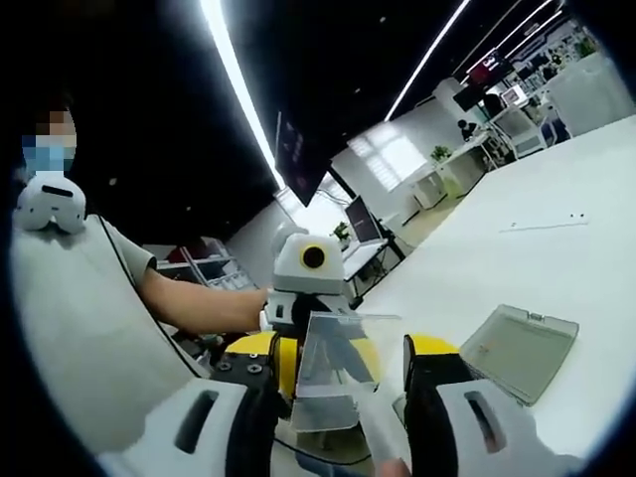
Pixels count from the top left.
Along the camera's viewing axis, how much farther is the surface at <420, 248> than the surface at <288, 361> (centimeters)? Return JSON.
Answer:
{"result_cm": 74}
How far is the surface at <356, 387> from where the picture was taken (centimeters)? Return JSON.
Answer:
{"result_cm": 11}
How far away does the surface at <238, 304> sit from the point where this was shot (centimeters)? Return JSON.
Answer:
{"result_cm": 30}
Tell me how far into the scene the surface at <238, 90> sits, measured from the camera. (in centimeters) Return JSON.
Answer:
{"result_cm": 127}
